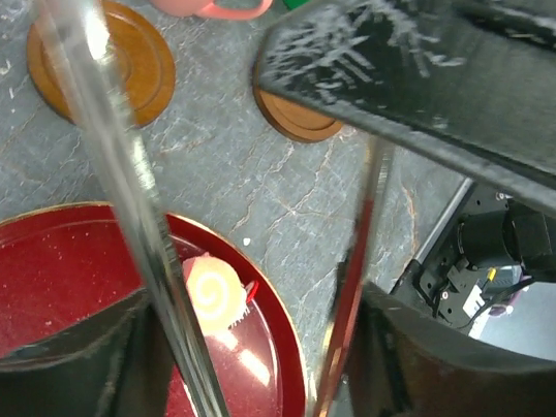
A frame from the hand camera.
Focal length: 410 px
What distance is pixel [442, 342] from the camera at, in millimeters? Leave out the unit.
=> 81
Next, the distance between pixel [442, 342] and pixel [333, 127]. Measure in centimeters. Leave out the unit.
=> 35.2
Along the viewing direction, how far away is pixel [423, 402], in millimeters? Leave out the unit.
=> 74
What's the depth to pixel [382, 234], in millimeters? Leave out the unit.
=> 434
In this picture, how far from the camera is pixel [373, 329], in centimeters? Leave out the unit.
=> 10.6
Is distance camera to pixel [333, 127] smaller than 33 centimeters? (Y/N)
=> N
